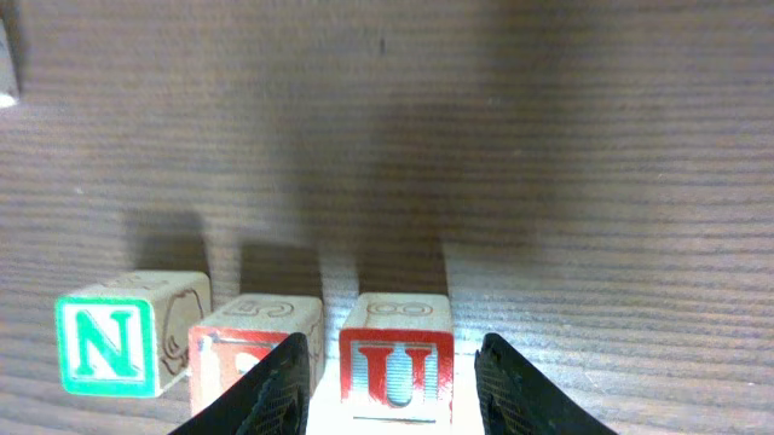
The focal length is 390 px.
1. Someone directly behind the camera, looking where it looks, wants to face the block at column 127, row 318. Should they turn left or right?
Left
2. If a person looks straight into the lens, is the block at column 127, row 318 on their right side relative to the cube at column 396, row 337?
Yes
